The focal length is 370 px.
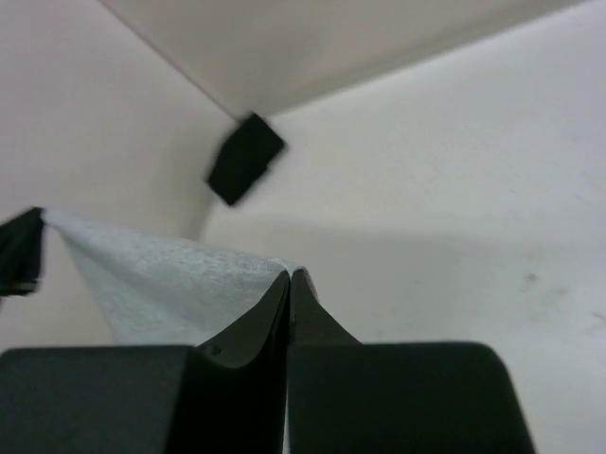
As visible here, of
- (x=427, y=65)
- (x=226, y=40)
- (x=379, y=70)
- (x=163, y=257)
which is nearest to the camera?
(x=163, y=257)

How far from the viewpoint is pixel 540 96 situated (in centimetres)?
51.1

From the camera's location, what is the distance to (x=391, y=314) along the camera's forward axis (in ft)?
1.66

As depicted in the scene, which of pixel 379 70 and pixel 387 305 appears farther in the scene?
pixel 379 70

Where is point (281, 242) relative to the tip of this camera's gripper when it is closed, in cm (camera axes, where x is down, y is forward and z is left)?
(0.4, 56.8, 3.9)

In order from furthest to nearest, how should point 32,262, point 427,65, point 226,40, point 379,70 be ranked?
point 226,40 → point 379,70 → point 427,65 → point 32,262

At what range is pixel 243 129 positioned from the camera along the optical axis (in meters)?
0.91

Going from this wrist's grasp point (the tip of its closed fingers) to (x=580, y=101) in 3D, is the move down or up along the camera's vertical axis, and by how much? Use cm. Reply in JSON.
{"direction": "up", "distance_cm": 18.4}

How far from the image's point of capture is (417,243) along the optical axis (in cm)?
53.0

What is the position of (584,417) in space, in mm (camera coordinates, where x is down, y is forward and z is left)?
(173, 339, -258)

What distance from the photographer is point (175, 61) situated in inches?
36.73

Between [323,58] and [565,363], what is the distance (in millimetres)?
700

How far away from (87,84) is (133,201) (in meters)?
0.27

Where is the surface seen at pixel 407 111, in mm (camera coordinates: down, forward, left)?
(-213, 662, -184)

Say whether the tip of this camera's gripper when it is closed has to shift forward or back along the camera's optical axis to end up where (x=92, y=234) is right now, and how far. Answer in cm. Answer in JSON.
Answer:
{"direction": "forward", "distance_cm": 13.1}

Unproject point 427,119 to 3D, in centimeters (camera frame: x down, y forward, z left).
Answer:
(-18.6, 62.2, -20.6)

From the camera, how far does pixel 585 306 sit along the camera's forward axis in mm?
375

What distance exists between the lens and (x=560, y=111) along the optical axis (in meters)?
0.48

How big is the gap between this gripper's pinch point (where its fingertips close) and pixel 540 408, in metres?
0.35

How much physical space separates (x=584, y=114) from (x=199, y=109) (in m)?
0.86

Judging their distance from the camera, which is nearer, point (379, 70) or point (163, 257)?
point (163, 257)

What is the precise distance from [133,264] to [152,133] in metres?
0.76

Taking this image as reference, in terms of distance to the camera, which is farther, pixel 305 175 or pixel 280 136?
pixel 280 136

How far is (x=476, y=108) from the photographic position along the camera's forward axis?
0.57 metres

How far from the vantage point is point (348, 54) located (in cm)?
77.1

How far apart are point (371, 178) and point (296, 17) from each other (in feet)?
1.18

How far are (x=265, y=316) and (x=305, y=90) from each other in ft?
2.92
